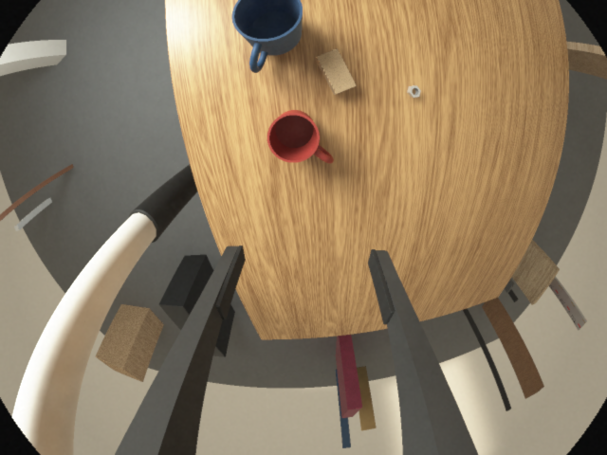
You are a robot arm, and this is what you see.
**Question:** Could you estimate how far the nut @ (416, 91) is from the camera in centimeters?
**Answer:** Roughly 27.4 centimetres

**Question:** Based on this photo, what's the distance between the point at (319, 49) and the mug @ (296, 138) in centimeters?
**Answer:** Roughly 15.2 centimetres

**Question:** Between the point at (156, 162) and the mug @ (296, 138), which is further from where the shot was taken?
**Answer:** The point at (156, 162)

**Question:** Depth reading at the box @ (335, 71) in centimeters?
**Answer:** Roughly 24.9 centimetres

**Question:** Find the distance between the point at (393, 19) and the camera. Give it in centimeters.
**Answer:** Roughly 20.7 centimetres

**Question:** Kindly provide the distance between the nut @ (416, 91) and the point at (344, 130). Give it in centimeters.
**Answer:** Roughly 14.6 centimetres

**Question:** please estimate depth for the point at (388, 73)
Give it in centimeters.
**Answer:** Roughly 26.4 centimetres

